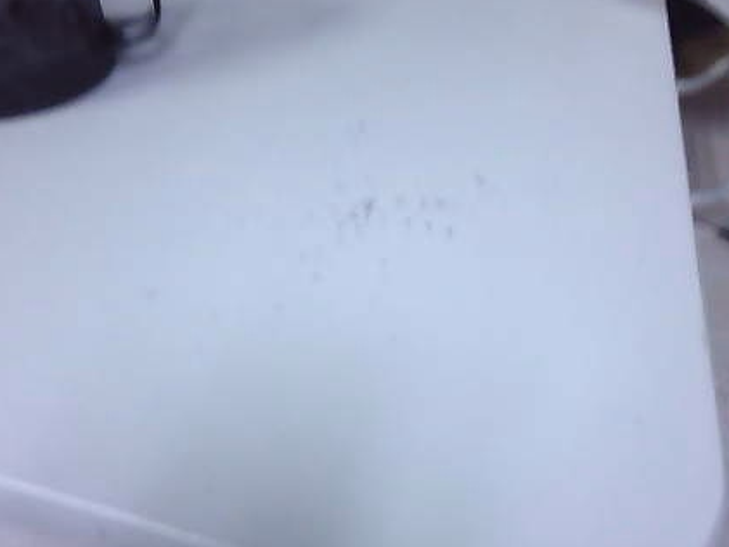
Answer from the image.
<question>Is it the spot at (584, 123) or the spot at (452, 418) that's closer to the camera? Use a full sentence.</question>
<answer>The nearer to the camera, of the spot at (584, 123) and the spot at (452, 418), is the spot at (452, 418).</answer>
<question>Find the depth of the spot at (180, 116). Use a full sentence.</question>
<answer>The depth of the spot at (180, 116) is 29.2 centimetres.</answer>
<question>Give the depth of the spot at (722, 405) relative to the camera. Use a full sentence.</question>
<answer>The spot at (722, 405) has a depth from the camera of 25.0 centimetres.</answer>
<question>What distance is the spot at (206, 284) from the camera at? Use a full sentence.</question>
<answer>The camera is separated from the spot at (206, 284) by 22.4 centimetres.</answer>
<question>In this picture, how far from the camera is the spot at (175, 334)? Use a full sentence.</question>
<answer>From the lens, the spot at (175, 334) is about 21.0 centimetres away.</answer>
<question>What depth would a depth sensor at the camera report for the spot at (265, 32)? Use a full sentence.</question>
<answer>The scene depth at the spot at (265, 32) is 34.3 centimetres.</answer>
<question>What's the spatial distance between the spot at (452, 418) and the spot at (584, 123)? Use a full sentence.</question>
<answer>Between the spot at (452, 418) and the spot at (584, 123), the distance is 13.7 centimetres.</answer>
